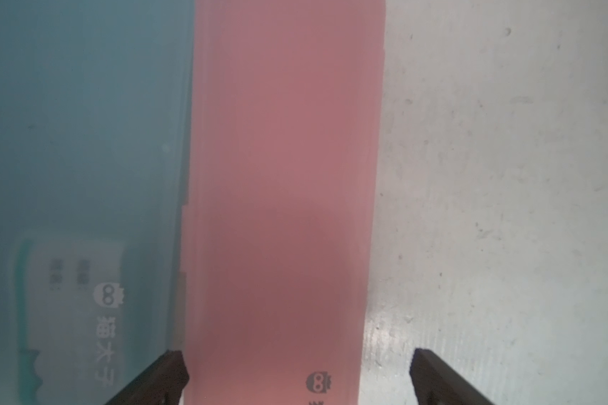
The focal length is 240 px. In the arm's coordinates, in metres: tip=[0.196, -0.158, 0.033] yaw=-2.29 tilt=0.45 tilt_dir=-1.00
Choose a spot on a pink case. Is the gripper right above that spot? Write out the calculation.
Pink case: pixel (290, 50)
Going straight down, the gripper lands at: (282, 336)
Offset right in the image: about 0.004 m
Offset up in the image: about 0.122 m
Image right, in the arm's axes = (cos(yaw), sin(yaw)) = (cos(-2.29), sin(-2.29)) = (-0.659, -0.752)
Image up, in the arm's axes = (-sin(yaw), cos(yaw)) = (0.752, -0.659)
Move = offset right * image right + offset up * image up = 0.004 * (-0.659, -0.752) + 0.122 * (0.752, -0.659) = (0.089, -0.083) m
New position = tip + move = (0.196, -0.158) + (0.089, -0.083) = (0.285, -0.241) m
Distance to move = sqrt(0.089^2 + (-0.083)^2) = 0.122 m
Lined up (within 0.02 m)? 0.122 >= 0.02, so no
